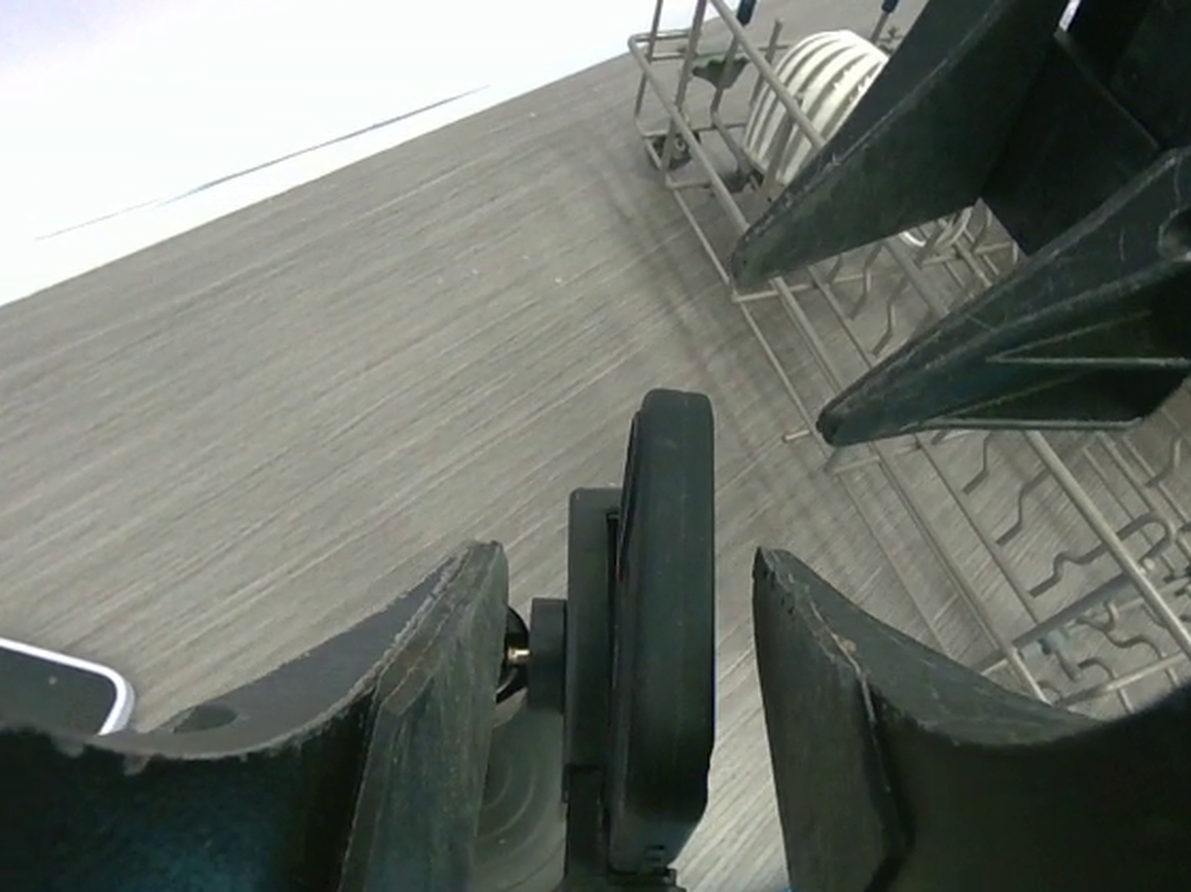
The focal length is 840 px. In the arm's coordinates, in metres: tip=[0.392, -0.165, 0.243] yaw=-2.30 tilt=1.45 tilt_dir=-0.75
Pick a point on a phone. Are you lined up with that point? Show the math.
Phone: at (15, 679)
Going straight down, the gripper lands at: (627, 562)
Error right in the picture: about -0.212 m
Error up in the picture: about 0.039 m, ignoring height (the point only appears below the landing spot because of the viewpoint)
Picture right, in the arm's axes = (cos(yaw), sin(yaw)) = (cos(-2.30), sin(-2.30)) = (-0.666, -0.746)
Picture up, in the arm's axes = (-sin(yaw), cos(yaw)) = (0.746, -0.666)
Move = error right * picture right + error up * picture up = -0.212 * (-0.666, -0.746) + 0.039 * (0.746, -0.666) = (0.170, 0.132) m
Target = tip + move = (0.392, -0.165) + (0.170, 0.132) = (0.562, -0.033) m
Distance to move = sqrt(0.170^2 + 0.132^2) = 0.215 m
Lined up (within 0.02 m)? 0.215 >= 0.02, so no
